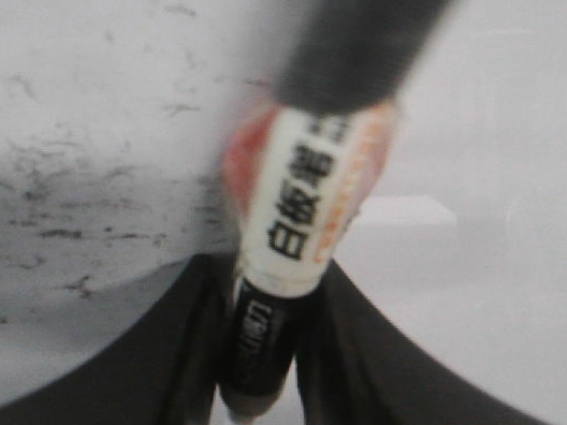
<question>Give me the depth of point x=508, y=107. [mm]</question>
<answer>It's roughly 107 millimeters from the lens.</answer>
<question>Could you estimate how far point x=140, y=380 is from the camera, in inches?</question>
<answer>Looks like 2.8 inches.</answer>
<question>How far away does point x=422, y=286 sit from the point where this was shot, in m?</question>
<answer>The depth is 0.135 meters.</answer>
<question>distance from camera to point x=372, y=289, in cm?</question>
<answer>Looks like 13.3 centimeters.</answer>
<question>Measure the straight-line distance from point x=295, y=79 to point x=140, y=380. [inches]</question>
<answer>I'd say 1.9 inches.</answer>
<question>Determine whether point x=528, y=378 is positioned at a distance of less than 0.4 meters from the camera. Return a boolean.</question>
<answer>True</answer>
